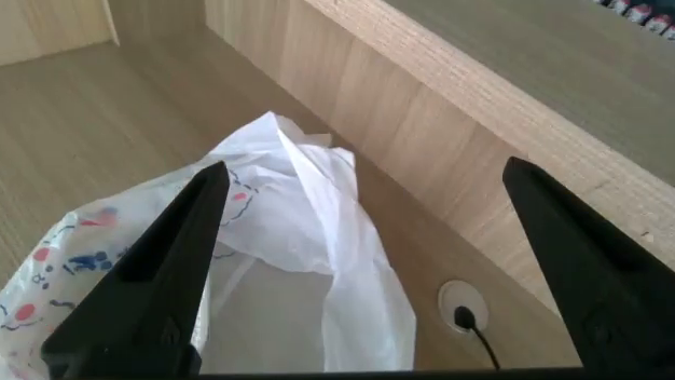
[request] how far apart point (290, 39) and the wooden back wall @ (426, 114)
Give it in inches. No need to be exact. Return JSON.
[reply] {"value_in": 9}
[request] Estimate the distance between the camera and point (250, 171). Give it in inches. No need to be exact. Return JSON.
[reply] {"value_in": 14}
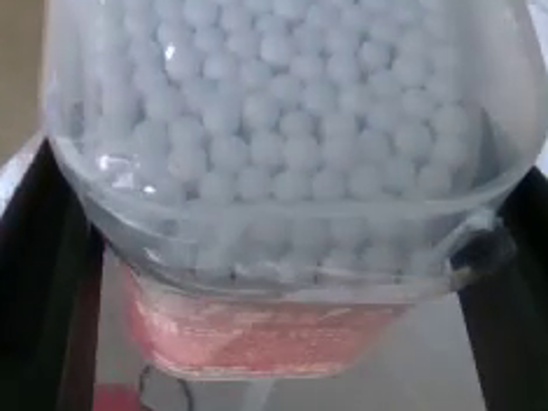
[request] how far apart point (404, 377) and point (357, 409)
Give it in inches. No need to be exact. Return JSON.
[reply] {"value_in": 1}
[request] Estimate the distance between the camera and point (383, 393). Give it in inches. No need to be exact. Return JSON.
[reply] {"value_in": 14}
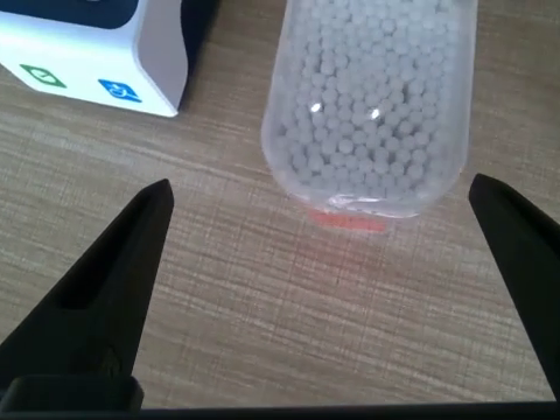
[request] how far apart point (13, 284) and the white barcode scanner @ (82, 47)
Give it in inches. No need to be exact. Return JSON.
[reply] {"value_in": 6}
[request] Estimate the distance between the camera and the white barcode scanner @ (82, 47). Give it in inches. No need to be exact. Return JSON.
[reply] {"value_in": 7}
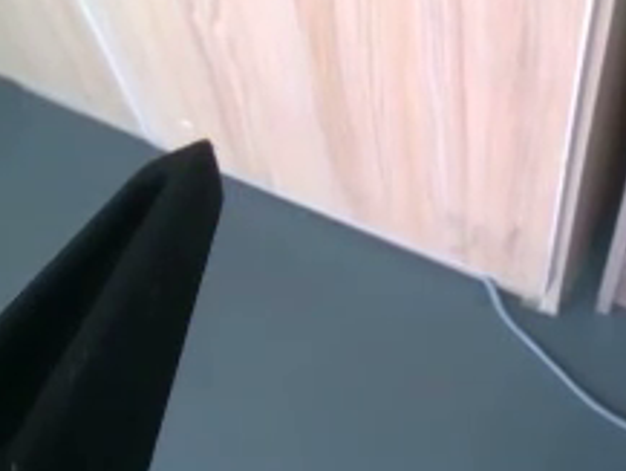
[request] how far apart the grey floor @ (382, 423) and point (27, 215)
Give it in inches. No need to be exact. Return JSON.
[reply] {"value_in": 19}
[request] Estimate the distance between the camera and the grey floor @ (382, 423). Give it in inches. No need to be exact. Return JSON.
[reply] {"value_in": 38}
